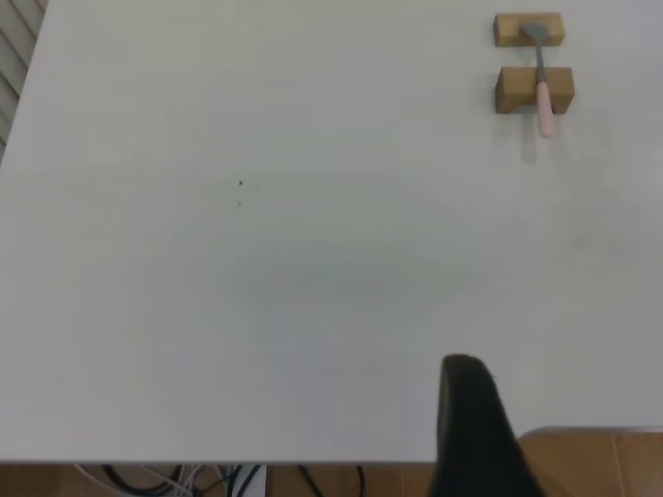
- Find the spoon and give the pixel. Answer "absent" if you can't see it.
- (x=544, y=104)
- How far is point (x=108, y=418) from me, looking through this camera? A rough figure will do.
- about 18 inches
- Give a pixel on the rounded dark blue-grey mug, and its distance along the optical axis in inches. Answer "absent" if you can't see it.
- absent
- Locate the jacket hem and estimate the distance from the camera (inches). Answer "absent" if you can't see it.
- absent
